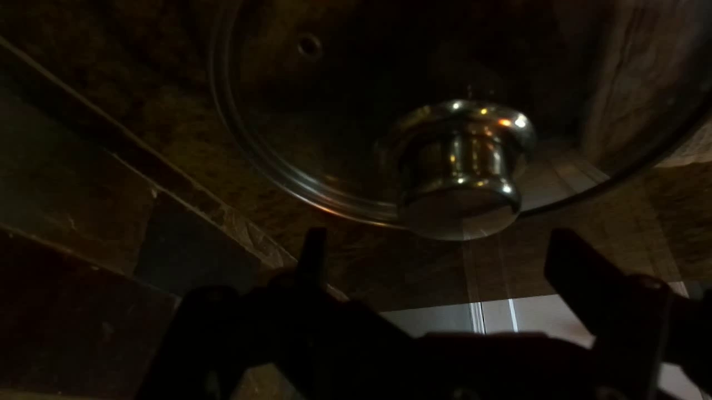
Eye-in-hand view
**Question:** Find the distance between the spot at pixel <173, 91> and the camera. Use centimeters.
**Answer:** Measured from the camera, the spot at pixel <173, 91> is 17.5 cm away.

**Question:** Find the distance between the spot at pixel <353, 245> and the camera. Use centimeters.
**Answer:** Measured from the camera, the spot at pixel <353, 245> is 30.9 cm away.

**Question:** Find the distance between the spot at pixel <390, 255> and the camera. Use centimeters.
**Answer:** Measured from the camera, the spot at pixel <390, 255> is 32.5 cm away.

**Question:** Find the distance between the spot at pixel <668, 100> and the camera. Use centimeters.
**Answer:** Measured from the camera, the spot at pixel <668, 100> is 16.1 cm away.

**Question:** Find the distance between the spot at pixel <248, 31> and the camera. Use centimeters.
**Answer:** Measured from the camera, the spot at pixel <248, 31> is 14.5 cm away.

